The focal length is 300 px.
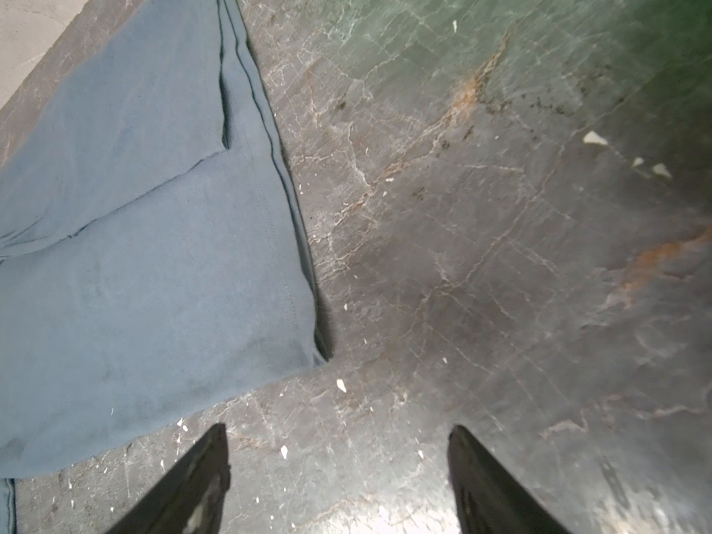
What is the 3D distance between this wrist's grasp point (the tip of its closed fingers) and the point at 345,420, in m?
0.064

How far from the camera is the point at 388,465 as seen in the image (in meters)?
0.143

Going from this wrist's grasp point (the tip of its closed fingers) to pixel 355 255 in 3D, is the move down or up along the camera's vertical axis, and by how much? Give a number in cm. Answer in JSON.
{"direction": "up", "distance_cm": 5.6}

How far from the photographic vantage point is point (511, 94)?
0.141 metres

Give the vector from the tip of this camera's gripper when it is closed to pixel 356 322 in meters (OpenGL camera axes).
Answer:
(0.006, 0.023, -0.063)

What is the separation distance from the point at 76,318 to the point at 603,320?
0.374 metres

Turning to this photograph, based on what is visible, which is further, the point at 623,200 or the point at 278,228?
the point at 278,228

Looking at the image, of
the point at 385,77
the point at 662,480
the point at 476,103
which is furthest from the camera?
the point at 385,77

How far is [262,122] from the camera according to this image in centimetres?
19.6

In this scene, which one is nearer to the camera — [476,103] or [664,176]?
[664,176]

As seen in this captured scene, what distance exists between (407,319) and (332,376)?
5.0cm

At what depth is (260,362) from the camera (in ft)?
0.580

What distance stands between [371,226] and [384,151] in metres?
0.038

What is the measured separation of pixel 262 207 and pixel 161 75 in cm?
16.9

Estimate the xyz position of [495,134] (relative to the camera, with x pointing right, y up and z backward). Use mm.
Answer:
(64, 57, -142)

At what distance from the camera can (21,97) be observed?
0.370 metres

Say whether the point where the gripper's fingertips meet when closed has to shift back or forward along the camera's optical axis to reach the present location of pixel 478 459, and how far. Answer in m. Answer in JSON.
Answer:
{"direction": "back", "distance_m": 0.017}

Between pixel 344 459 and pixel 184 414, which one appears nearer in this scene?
pixel 344 459

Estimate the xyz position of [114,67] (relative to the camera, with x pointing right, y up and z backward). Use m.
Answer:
(-0.236, 0.183, -0.280)

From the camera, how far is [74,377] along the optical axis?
0.249 meters

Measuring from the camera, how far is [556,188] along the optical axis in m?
0.130

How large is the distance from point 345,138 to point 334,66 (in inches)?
1.81

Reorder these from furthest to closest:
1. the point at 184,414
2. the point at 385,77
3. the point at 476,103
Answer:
the point at 184,414 > the point at 385,77 > the point at 476,103

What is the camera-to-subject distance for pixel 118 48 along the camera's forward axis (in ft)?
0.927

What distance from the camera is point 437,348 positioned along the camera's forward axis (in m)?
0.141

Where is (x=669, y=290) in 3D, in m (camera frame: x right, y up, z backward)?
(0.112, -0.008, -0.114)
